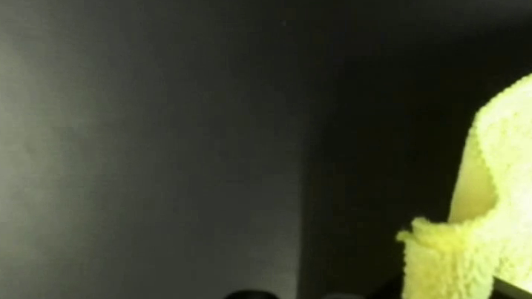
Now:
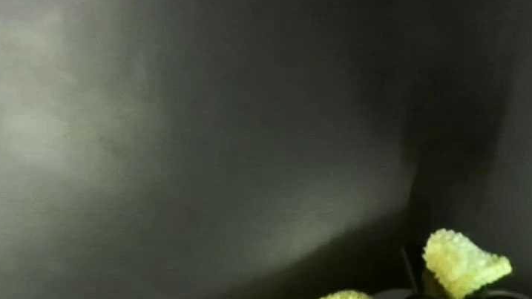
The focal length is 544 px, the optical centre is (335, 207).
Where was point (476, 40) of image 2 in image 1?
out of view
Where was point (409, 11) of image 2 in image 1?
out of view
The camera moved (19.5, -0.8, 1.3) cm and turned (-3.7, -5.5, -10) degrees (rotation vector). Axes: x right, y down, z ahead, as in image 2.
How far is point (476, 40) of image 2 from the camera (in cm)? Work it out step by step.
Match in image 1: out of view, so can't triangulate
Depth by eye ≈ 15.5 cm
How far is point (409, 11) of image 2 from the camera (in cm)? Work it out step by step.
Match in image 1: out of view, so can't triangulate
Depth by eye ≈ 15.4 cm
